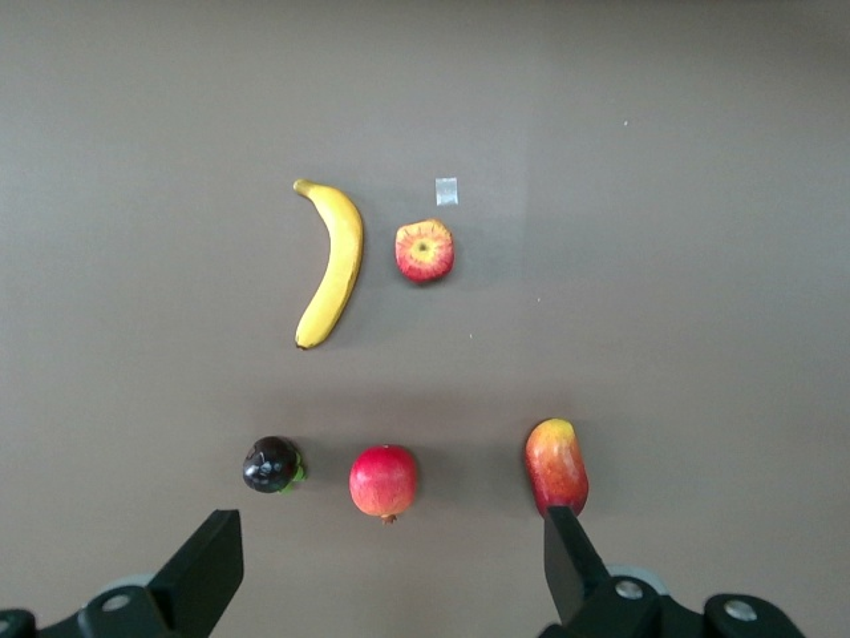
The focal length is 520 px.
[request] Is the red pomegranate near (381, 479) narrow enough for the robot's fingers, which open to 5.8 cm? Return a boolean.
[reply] False
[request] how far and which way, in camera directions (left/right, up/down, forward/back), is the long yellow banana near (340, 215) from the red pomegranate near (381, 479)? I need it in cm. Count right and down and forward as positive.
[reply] (-4.6, -28.4, 1.3)
